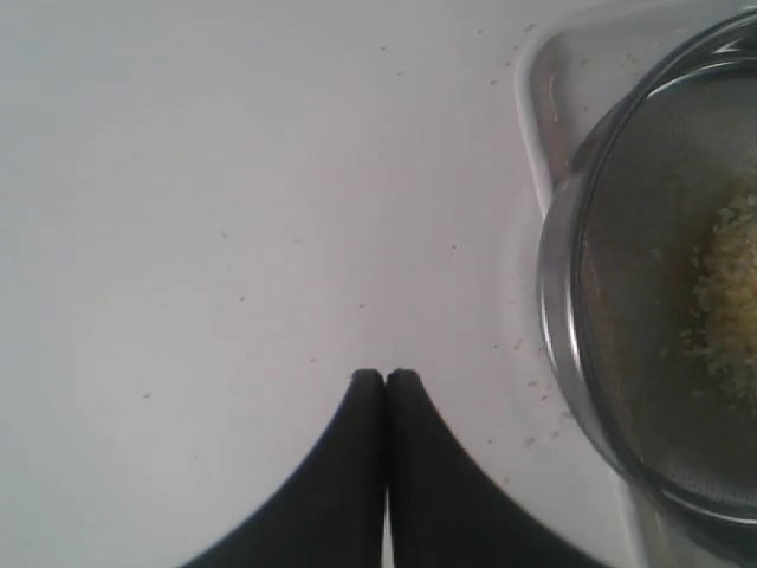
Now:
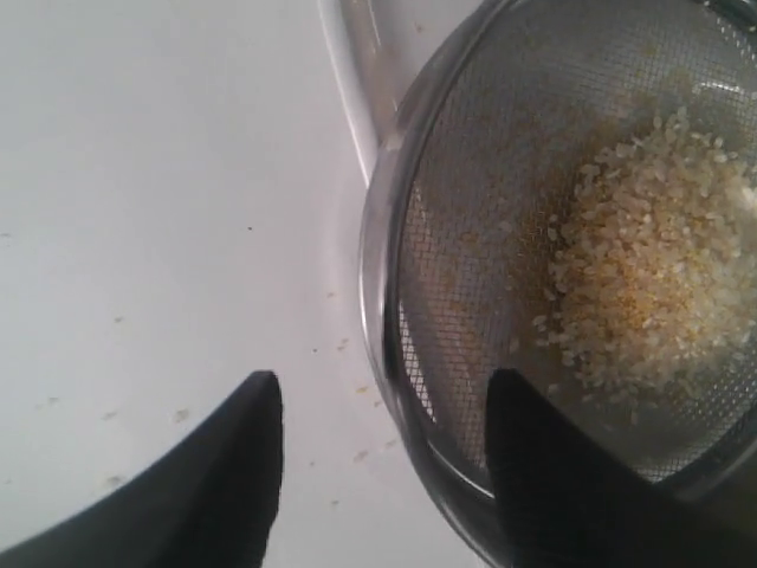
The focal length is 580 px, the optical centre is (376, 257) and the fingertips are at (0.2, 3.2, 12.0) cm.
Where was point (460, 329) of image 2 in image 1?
[614, 338]
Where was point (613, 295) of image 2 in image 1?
[750, 314]
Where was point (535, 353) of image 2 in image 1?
[682, 362]
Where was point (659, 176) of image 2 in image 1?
out of view
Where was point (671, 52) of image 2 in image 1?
out of view
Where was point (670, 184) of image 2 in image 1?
out of view
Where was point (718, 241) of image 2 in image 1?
out of view
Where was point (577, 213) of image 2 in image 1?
[716, 246]
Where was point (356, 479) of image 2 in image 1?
[526, 461]
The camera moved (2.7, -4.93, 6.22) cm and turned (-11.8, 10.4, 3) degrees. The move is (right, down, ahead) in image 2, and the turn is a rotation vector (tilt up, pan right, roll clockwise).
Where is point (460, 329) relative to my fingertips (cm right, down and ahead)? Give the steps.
In image 1: (614, 338)
Lens distortion: small
Corrected for the turn = (614, 338) rotated by (11.8, -10.4, -3) degrees = (498, 207)
Shift in y = 207 - 329 = -122 px
Pixels from centre = 207 - 257 = -50 px
Depth = (focal length * move down - pixels from centre * move ahead) / shift = (580 * (-4.93) - (-50) * 6.22) / (-122) = (-2859.4 - (-311)) / (-122) = -2548.4 / (-122) = 20.9 cm
Right of the camera = (x - centre x) * depth / focal length = (460 - 376) * 20.9 / 580 = 3.0 cm
Down from the camera = (y - centre y) * depth / focal length = (329 - 257) * 20.9 / 580 = 2.6 cm
Offset = (right, down, depth) - fingertips = (3.0, 2.6, 20.9) - (0.2, 3.2, 12.0) = (2.8, -0.6, 8.9) cm
Between the fingers? no
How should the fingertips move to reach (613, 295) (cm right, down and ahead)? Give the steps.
In image 1: (750, 314)
Lens distortion: small
Corrected for the turn = (750, 314) rotated by (11.8, -10.4, -3) degrees = (615, 179)
Shift in y = 179 - 295 = -116 px
Pixels from centre = 179 - 257 = -78 px
Depth = (focal length * move down - pixels from centre * move ahead) / shift = (580 * (-4.93) - (-78) * 6.22) / (-116) = (-2859.4 - (-485.16)) / (-116) = -2374.24 / (-116) = 20.5 cm
Right of the camera = (x - centre x) * depth / focal length = (613 - 376) * 20.5 / 580 = 8.4 cm
Down from the camera = (y - centre y) * depth / focal length = (295 - 257) * 20.5 / 580 = 1.3 cm
Offset = (right, down, depth) - fingertips = (8.4, 1.3, 20.5) - (0.2, 3.2, 12.0) = (8.2, -1.9, 8.5) cm
Between the fingers? no
